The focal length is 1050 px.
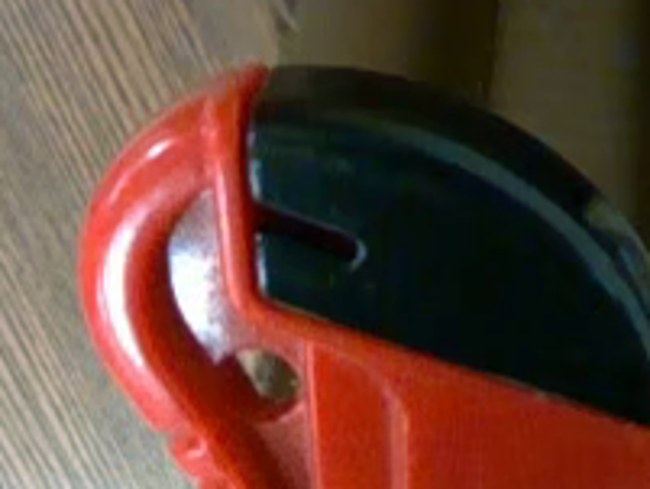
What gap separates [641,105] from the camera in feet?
0.557

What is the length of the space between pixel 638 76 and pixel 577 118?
0.040ft

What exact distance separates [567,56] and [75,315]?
0.331 ft

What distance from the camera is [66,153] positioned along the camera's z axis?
0.645 feet

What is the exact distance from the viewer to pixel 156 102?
190mm

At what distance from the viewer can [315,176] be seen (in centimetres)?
6.7

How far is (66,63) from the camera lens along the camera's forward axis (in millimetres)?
193

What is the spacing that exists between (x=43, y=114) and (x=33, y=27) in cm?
1.5

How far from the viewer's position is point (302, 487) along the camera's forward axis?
73 millimetres

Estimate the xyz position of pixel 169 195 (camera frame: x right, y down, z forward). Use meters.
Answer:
(-0.010, -0.003, 0.071)

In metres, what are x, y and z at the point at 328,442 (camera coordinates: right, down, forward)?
(0.000, 0.013, 0.069)

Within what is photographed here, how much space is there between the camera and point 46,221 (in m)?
0.200

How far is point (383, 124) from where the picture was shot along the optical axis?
0.218 feet

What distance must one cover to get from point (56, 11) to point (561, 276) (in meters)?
0.147

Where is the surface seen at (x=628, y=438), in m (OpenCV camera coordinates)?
(0.020, 0.013, 0.065)

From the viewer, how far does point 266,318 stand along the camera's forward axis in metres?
0.068
